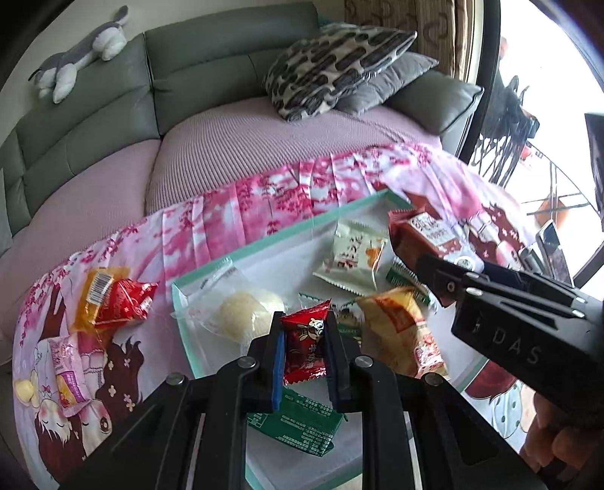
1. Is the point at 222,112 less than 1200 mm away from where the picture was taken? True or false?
true
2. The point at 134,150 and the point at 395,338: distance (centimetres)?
Roughly 88.4 cm.
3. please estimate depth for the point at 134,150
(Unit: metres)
The point at 134,150 sits about 0.581 m away.
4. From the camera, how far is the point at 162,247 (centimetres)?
Somewhere near 27.9 cm.
